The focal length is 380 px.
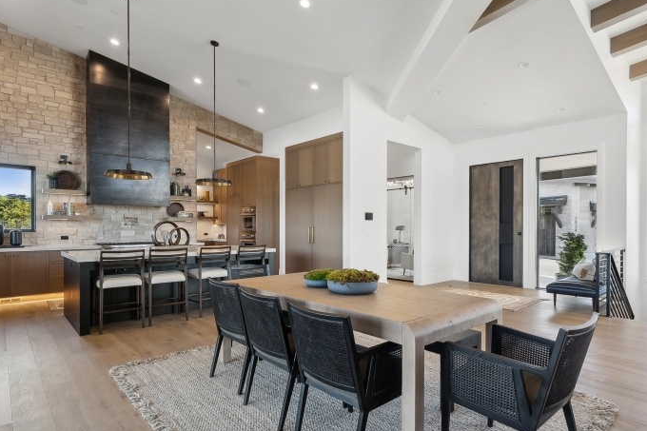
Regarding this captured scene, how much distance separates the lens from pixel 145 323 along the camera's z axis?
432 centimetres

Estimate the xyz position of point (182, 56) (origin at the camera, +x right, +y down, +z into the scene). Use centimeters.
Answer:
(-226, -253, 631)

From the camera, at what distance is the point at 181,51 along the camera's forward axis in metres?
6.16

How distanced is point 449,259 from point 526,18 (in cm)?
477

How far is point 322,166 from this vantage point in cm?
677

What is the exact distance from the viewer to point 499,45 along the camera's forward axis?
482 centimetres

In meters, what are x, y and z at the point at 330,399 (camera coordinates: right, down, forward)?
(0.05, 1.22, 2.43)

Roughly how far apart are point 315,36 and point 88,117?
14.1 ft

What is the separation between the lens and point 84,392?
2.57 metres

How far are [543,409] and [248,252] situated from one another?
13.3 ft

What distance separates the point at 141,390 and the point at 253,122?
258 inches

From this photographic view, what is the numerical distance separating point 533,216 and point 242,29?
5.79m

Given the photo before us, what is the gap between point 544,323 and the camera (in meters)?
4.42

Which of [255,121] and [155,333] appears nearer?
[155,333]

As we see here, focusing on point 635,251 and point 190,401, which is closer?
point 190,401

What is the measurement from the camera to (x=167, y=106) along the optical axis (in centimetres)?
737

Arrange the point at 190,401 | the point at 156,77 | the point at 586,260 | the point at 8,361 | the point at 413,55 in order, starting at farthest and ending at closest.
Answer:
the point at 156,77
the point at 586,260
the point at 413,55
the point at 8,361
the point at 190,401

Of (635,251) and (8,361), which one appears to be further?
(635,251)

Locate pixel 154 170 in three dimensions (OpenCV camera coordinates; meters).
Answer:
(-3.08, -0.79, 7.07)

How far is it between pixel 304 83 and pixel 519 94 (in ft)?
11.0

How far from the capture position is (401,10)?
4.28 meters

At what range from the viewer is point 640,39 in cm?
500

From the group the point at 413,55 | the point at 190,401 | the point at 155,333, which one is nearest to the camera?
the point at 190,401
